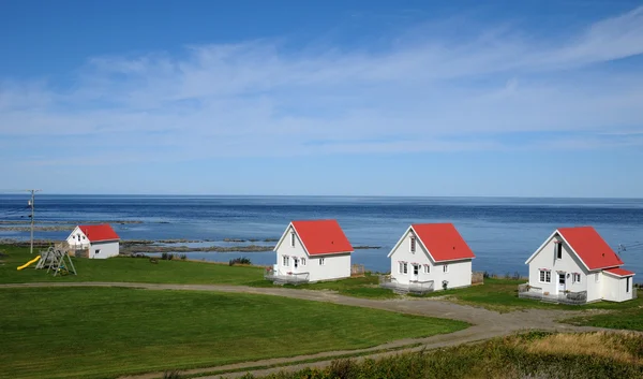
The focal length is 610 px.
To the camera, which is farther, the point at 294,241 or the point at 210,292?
the point at 294,241

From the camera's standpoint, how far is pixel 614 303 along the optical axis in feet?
155

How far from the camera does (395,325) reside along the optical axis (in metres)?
36.8

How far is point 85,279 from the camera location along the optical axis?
57531 mm

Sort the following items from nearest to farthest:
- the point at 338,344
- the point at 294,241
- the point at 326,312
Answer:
the point at 338,344 < the point at 326,312 < the point at 294,241

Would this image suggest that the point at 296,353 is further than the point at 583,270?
No

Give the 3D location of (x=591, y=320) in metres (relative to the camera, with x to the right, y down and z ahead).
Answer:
(17.70, 8.59, 39.81)

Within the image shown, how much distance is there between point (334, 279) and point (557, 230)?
75.7 feet

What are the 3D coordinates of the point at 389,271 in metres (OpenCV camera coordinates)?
(8.81, 10.54, 78.44)

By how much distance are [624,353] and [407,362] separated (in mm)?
10200

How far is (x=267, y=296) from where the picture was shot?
161 ft

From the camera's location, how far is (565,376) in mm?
19594

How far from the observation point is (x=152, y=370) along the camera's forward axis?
24.5 meters

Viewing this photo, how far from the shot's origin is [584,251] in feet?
159

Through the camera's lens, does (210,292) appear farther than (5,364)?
Yes

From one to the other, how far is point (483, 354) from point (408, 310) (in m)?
21.1

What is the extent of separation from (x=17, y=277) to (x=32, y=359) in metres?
33.3

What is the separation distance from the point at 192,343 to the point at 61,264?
120 ft

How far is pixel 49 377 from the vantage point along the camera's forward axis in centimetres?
2314

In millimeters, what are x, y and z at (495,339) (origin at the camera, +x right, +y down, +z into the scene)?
(8618, 7425, 30000)

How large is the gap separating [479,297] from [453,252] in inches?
298

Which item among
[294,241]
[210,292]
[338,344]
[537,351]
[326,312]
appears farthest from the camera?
[294,241]

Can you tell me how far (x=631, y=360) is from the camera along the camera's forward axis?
2362 centimetres
